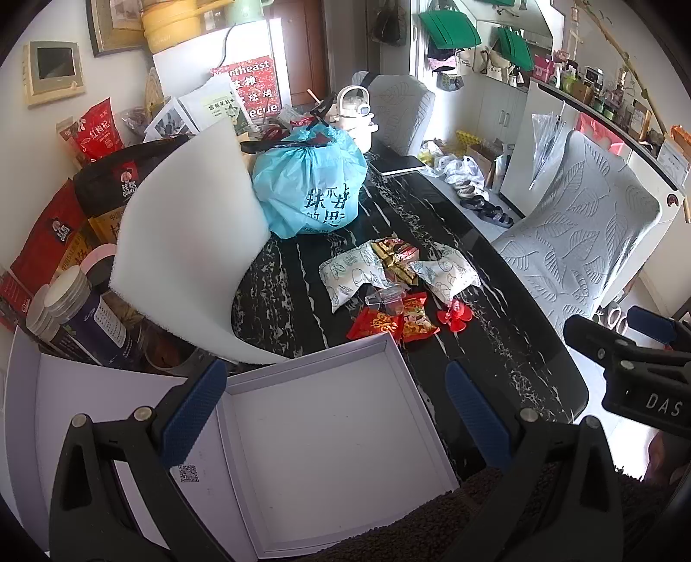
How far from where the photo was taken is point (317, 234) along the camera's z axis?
539mm

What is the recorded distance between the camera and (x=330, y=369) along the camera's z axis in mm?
344

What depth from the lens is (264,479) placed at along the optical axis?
0.252m

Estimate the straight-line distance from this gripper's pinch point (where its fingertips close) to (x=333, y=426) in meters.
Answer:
0.220

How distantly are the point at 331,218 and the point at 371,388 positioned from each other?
0.307 m

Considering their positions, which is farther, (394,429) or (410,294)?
(410,294)

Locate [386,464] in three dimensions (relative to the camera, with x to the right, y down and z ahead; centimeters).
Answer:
(5.3, 21.8, 25.9)

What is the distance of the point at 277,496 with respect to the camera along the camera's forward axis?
0.239 m

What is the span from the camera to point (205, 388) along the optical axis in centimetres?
8.6

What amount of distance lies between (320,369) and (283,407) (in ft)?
0.238

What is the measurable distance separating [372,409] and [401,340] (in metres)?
0.112

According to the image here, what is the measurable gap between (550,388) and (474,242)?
0.322 m

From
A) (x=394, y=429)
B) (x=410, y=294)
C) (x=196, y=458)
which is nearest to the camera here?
(x=196, y=458)

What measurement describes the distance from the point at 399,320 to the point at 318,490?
259 millimetres

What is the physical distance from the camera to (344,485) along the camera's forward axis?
0.247m

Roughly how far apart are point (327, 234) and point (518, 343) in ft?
1.359

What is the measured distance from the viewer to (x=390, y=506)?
0.733 feet

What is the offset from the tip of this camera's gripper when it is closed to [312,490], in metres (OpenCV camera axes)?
(-0.036, 0.215, 0.113)

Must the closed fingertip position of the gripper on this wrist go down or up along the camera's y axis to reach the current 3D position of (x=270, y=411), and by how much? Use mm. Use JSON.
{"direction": "down", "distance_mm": 136}

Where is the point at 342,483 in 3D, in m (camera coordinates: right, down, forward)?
(0.000, 0.239, 0.248)

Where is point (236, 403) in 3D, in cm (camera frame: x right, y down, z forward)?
(-14.5, 16.8, 31.7)

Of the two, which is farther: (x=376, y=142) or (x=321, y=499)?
(x=376, y=142)

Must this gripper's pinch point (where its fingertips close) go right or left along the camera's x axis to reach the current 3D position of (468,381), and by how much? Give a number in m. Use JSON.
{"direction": "right", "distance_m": 0.048}

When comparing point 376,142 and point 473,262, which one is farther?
point 376,142

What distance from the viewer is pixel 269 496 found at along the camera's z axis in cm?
23.8

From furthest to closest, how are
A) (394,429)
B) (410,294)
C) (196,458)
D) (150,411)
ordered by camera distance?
(410,294) → (394,429) → (196,458) → (150,411)

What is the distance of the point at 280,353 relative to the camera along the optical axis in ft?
1.271
